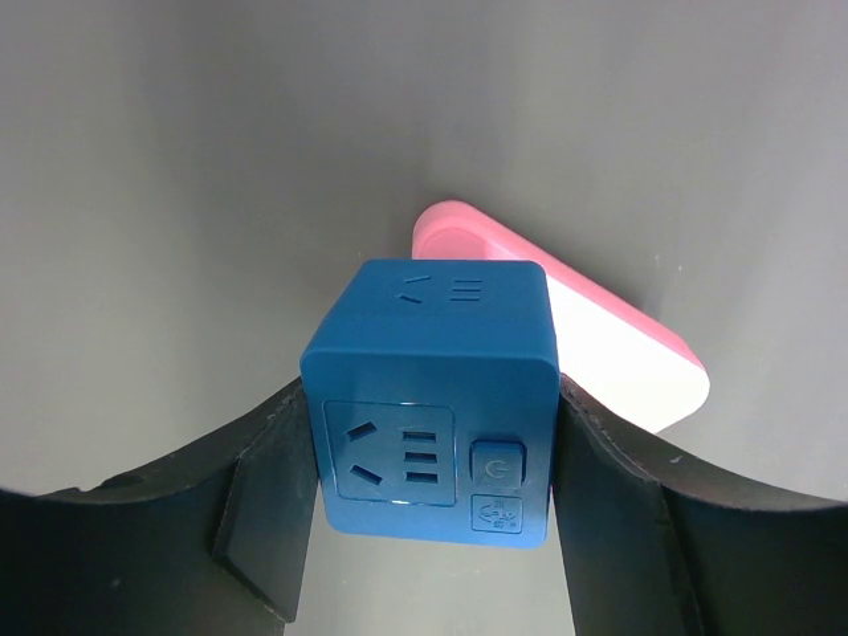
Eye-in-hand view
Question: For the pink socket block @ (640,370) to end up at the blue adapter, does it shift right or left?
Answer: left

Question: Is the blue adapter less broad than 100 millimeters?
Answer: Yes.

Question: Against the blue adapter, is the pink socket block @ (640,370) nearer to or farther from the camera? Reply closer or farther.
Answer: farther

